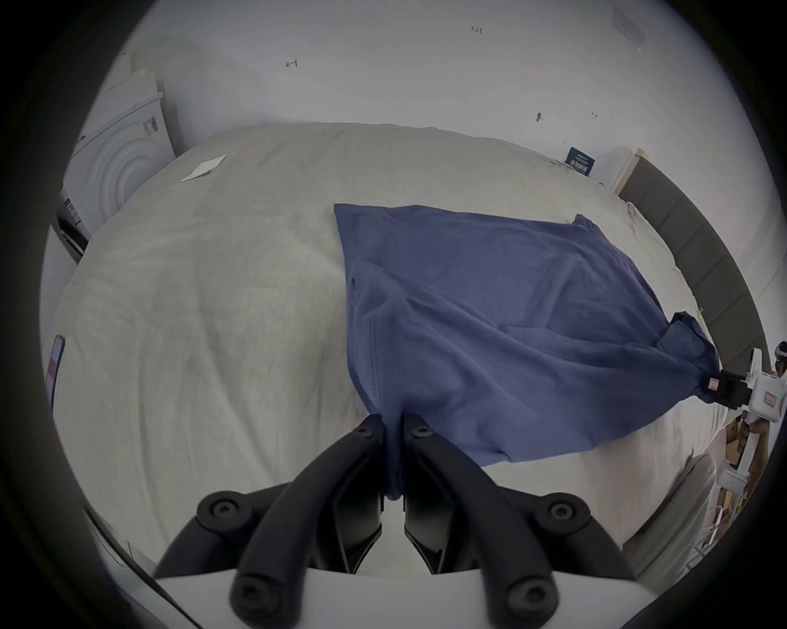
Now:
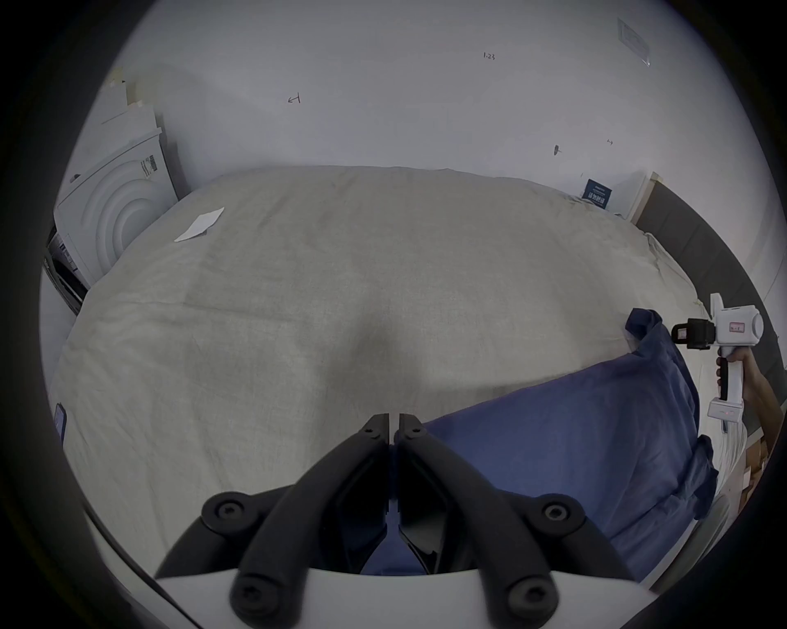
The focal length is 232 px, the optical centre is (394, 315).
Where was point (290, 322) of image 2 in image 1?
[284, 218]
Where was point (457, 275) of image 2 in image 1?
[424, 193]
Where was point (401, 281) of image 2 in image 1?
[376, 194]
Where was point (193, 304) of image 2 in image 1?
[201, 217]
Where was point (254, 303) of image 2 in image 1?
[255, 209]
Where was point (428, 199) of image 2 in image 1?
[409, 147]
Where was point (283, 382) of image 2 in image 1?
[275, 254]
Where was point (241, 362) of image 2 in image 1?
[242, 245]
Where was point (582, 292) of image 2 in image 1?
[542, 221]
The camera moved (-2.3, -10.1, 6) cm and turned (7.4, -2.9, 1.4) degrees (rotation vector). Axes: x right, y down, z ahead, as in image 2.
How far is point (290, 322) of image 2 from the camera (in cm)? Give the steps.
Same point in image 1: (284, 218)
Lens distortion: too large to triangulate
Depth by eye ~ 24.4 cm
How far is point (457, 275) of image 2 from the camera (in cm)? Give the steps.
Same point in image 1: (424, 193)
Lens distortion: too large to triangulate
Depth by eye ~ 31.1 cm
